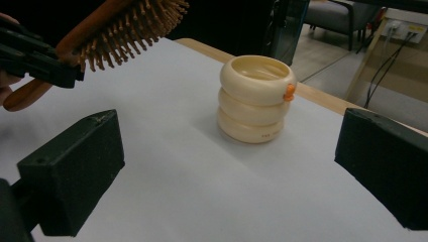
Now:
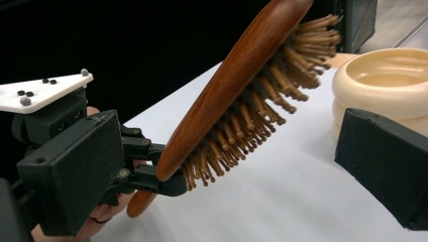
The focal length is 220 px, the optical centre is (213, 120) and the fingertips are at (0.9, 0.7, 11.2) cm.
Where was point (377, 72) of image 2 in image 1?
[254, 72]
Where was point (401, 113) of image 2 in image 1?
[255, 99]
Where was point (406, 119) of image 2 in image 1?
[257, 105]
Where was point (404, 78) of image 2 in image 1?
[267, 79]
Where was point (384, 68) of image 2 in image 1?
[259, 71]
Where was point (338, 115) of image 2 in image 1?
[222, 101]
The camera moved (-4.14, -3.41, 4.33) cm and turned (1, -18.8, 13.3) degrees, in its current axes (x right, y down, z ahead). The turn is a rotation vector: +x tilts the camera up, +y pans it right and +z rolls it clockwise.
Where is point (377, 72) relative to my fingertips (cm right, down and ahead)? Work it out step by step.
Same point in image 1: (254, 72)
Lens distortion: small
Corrected for the turn = (254, 72) rotated by (-1, 18.8, -13.3) degrees = (322, 53)
Shift in x = 322 − 377 = -55 px
Pixels from centre = 322 − 213 = 109 px
Depth = (focal length × move right − pixels from centre × move ahead) / shift = (220 × (-4.14) − 109 × 4.33) / (-55) = (-910.8 − 471.97) / (-55) = -1382.77 / (-55) = 25.1 cm
Right of the camera ≈ 18.8 cm
Down from the camera ≈ -5.6 cm
Offset = (right, down, depth) − fingertips = (18.8, -5.6, 25.1) − (0.9, 0.7, 11.2) = (17.9, -6.3, 13.9) cm
Between the fingers? no
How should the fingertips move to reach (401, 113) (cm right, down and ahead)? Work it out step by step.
Same point in image 1: (255, 99)
Lens distortion: small
Corrected for the turn = (255, 99) rotated by (-1, 18.8, -13.3) degrees = (330, 81)
Shift in x = 330 − 401 = -71 px
Pixels from centre = 330 − 213 = 117 px
Depth = (focal length × move right − pixels from centre × move ahead) / shift = (220 × (-4.14) − 117 × 4.33) / (-71) = (-910.8 − 506.61) / (-71) = -1417.41 / (-71) = 20.0 cm
Right of the camera = (x − centre x) × depth / focal length = (401 − 213) × 20.0 / 220 = 17.1 cm
Down from the camera = (y − centre y) × depth / focal length = (113 − 120) × 20.0 / 220 = -0.6 cm
Offset = (right, down, depth) − fingertips = (17.1, -0.6, 20.0) − (0.9, 0.7, 11.2) = (16.2, -1.3, 8.8) cm
Between the fingers? no
